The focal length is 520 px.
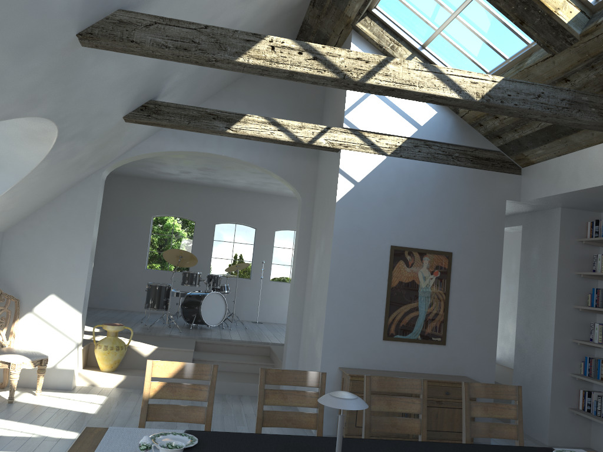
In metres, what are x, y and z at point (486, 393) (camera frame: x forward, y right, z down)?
(3.84, 1.36, 1.23)

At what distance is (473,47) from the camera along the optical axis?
5.41 m

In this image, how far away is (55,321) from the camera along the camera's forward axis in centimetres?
634

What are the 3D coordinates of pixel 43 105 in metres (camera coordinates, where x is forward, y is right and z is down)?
(4.08, -2.02, -0.95)

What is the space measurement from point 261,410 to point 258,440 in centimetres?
65

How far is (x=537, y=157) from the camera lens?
229 inches

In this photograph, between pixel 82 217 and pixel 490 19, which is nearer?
pixel 490 19

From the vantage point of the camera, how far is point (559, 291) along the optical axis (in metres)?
6.15

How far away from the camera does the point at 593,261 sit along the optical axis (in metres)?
6.10

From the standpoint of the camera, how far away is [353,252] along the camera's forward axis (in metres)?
5.75

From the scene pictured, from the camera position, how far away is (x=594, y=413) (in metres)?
5.81

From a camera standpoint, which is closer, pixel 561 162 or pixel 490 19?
pixel 490 19

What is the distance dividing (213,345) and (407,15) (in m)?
5.53

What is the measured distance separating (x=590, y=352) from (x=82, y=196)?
6.43 meters

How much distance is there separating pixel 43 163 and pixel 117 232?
6.53 m

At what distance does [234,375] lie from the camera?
7.34 metres

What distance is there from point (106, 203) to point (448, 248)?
26.8ft

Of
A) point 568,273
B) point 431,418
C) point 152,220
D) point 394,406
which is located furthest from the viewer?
point 152,220

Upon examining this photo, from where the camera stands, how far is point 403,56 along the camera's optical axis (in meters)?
5.91

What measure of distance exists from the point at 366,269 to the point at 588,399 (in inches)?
116

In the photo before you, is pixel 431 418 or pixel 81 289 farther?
pixel 81 289

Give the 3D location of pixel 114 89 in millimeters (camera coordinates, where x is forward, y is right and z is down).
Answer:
(4674, -1673, -1225)

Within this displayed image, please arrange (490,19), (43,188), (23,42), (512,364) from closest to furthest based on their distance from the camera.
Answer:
(23,42)
(490,19)
(43,188)
(512,364)
